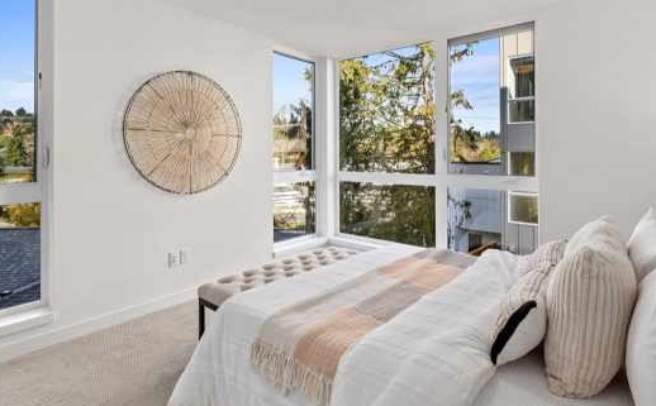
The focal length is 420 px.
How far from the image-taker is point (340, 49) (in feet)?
15.0

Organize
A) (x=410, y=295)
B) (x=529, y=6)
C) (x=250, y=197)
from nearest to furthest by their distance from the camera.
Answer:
(x=410, y=295) < (x=529, y=6) < (x=250, y=197)

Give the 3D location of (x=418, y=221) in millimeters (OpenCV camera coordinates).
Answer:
(961, 200, 4456)

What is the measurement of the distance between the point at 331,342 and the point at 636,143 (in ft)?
9.06

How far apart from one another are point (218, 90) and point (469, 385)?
10.4ft

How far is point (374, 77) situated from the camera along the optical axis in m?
4.69

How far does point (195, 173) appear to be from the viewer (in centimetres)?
349

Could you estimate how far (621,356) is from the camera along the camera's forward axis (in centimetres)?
115

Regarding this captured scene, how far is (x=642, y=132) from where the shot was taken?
291cm

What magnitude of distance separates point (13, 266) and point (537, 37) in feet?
13.5

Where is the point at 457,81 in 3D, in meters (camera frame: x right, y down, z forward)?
(1.24, -1.16, 3.99)

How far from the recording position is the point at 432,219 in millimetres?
4322

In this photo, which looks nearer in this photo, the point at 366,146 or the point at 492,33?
the point at 492,33

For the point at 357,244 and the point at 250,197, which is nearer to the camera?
the point at 250,197

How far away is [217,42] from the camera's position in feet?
11.9

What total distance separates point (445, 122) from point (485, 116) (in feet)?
1.30

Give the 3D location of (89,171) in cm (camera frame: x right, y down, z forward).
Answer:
(-163, -22, 287)

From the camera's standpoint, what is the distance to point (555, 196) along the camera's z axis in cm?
329

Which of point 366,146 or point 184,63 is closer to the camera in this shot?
point 184,63

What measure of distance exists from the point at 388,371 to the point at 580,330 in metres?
0.54

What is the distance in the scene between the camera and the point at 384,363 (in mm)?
1288

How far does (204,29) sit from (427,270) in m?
2.72

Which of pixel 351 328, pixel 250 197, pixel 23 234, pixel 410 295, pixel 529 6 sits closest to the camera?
pixel 351 328
